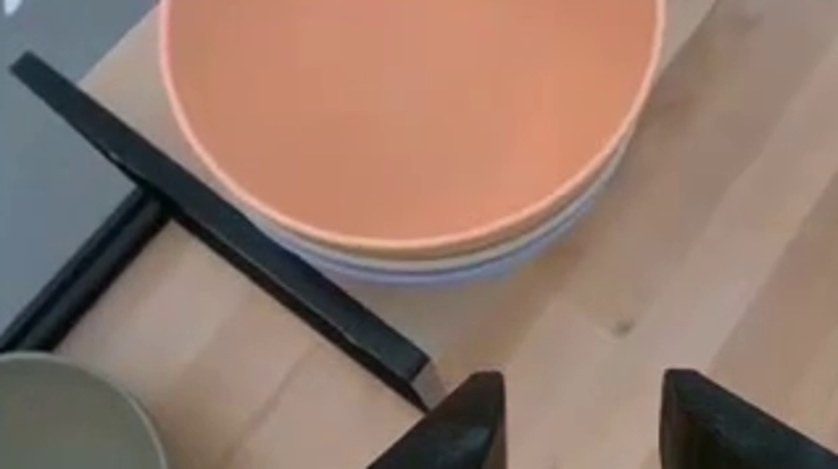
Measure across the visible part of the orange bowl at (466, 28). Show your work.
True size ≈ 14.8 cm
Edge pixels: (162, 28), (662, 28)
Size in the image = 662 − 162 = 500 px
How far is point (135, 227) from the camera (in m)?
0.482
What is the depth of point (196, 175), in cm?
34.2
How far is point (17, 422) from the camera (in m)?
0.423
